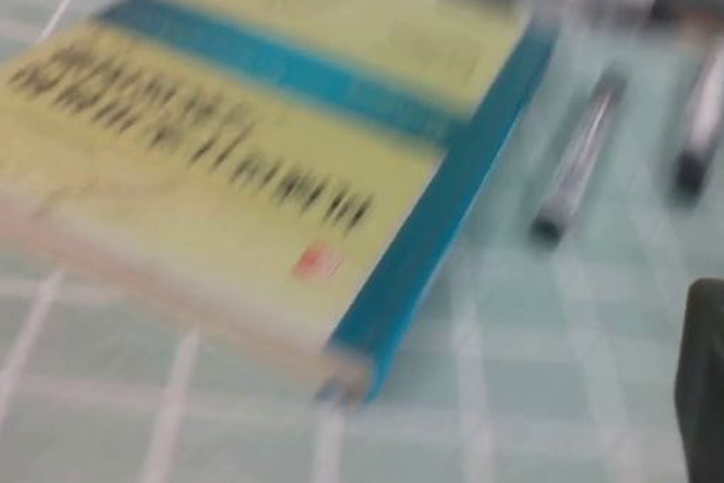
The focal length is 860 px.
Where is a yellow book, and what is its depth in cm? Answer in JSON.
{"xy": [259, 143], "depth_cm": 34.6}
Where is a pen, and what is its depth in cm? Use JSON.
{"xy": [561, 203], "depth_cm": 38.8}
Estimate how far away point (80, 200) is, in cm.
29.8
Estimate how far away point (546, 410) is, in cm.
30.3
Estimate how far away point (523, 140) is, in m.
0.44
